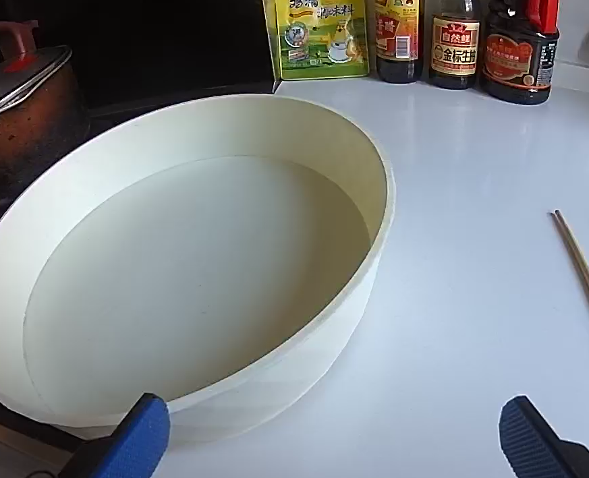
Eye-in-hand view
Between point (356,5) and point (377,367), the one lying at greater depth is point (356,5).
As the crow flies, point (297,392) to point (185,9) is 51.3 centimeters.
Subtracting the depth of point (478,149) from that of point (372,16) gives 13.1 centimeters.
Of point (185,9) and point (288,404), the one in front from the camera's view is point (288,404).
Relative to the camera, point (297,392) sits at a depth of 19.4 centimeters.
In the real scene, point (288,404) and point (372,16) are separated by 52.2 centimeters, point to point.
